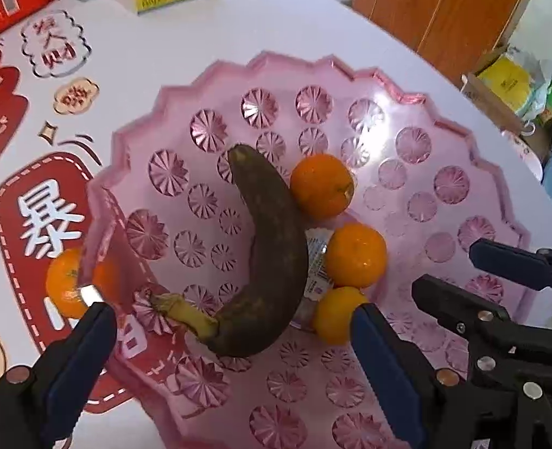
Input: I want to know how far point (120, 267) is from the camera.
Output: 14.7 cm.
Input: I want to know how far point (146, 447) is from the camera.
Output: 15.4 cm.
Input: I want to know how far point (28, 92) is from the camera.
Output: 26.5 cm.
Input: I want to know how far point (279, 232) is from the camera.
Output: 19.5 cm.
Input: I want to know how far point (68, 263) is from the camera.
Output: 16.4 cm.
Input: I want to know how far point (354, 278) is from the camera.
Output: 19.2 cm.
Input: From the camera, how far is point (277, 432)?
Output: Looks like 13.2 cm.
